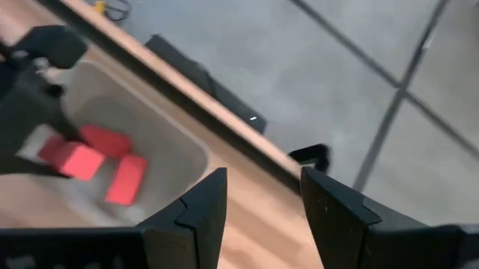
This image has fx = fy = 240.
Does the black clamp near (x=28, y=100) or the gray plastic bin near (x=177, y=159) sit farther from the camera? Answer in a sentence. The gray plastic bin sits farther back.
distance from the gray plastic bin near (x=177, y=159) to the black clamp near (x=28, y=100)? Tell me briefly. About 185 mm.
